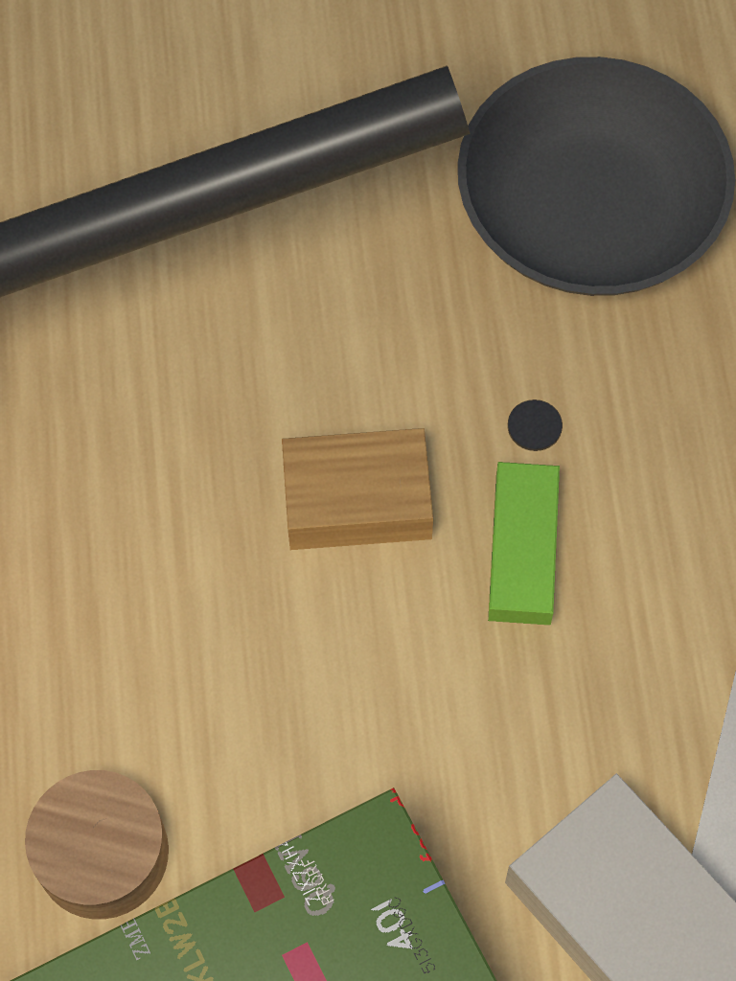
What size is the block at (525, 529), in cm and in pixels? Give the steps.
Actual size ≈ 5.4 cm
Endpoints: (520, 622), (529, 463)
Size in pixels = sqrt((529 - 520)^2 + (622 - 463)^2) = 159 px
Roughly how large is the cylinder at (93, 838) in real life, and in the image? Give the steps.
Actual size ≈ 4.6 cm
Endpoints: (61, 779), (133, 909)
Size in pixels = sqrt((133 - 61)^2 + (909 - 779)^2) = 149 px
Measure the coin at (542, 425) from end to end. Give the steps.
Actual size ≈ 1.9 cm
Endpoints: (507, 425), (562, 425)
Size in pixels = 562 - 507 = 55 px
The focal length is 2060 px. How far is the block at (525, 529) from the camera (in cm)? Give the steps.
Distance = focal length * actual size / size in pixels = 2060 * 5.4 / 159 = 70.0 cm
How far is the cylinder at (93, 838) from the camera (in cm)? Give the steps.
Distance = focal length * actual size / size in pixels = 2060 * 4.6 / 149 = 63.6 cm
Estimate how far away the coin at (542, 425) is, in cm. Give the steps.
Distance = focal length * actual size / size in pixels = 2060 * 1.9 / 55 = 71.2 cm
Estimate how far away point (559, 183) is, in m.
0.746
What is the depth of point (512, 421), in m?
0.710
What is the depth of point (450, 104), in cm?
61.8
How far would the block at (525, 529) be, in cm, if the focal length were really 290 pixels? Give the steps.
Distance = focal length * actual size / size in pixels = 290 * 5.4 / 159 = 9.8 cm
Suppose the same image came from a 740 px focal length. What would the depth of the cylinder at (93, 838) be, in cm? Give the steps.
Distance = focal length * actual size / size in pixels = 740 * 4.6 / 149 = 22.8 cm
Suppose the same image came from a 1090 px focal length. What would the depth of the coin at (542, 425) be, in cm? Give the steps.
Distance = focal length * actual size / size in pixels = 1090 * 1.9 / 55 = 37.7 cm
